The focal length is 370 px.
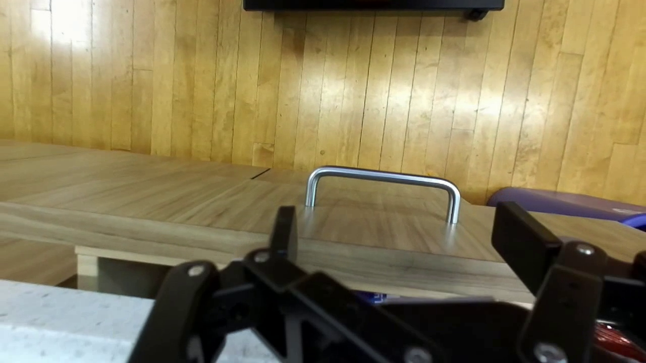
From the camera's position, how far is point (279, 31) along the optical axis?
0.96 meters

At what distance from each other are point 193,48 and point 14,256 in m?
0.81

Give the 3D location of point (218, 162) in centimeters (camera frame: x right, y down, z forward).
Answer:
(-29.6, -4.0, 101.2)

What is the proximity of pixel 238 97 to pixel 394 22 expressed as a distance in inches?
17.75

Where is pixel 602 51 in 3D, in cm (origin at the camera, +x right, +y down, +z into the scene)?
(68.4, -31.2, 91.4)

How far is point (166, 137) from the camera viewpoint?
3.359 ft

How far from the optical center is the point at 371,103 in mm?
973

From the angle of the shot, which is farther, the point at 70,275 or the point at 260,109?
the point at 260,109

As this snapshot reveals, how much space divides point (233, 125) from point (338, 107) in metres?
0.29

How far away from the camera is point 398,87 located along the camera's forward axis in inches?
37.92

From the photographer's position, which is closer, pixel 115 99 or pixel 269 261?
pixel 269 261

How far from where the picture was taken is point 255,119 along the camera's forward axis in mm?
1000

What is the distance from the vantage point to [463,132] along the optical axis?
3.174 feet

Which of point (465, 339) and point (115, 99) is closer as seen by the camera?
point (465, 339)

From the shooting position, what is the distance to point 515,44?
927mm

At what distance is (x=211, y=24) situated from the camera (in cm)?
97.1

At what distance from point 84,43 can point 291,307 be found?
46.80 inches
